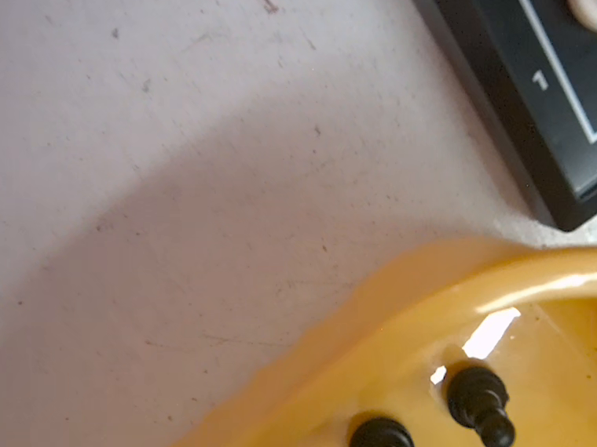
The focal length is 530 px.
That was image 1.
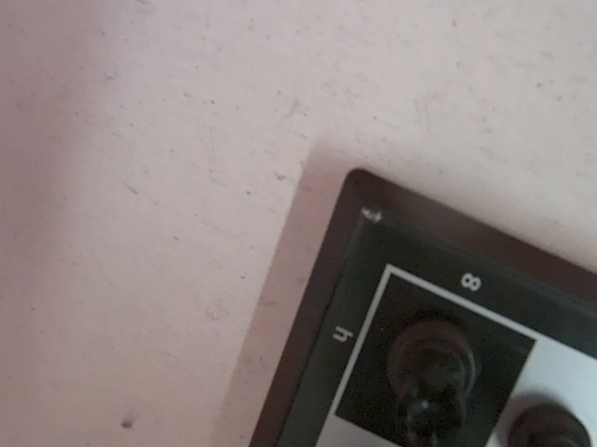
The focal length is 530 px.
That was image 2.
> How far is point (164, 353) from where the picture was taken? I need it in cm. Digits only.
13.8
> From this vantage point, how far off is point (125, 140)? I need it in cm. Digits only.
13.7
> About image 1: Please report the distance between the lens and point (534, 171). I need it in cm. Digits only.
11.1
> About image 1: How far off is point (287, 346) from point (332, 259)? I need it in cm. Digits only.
2.5
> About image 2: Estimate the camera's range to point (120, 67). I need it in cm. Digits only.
13.6
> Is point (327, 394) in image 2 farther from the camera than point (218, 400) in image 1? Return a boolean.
False
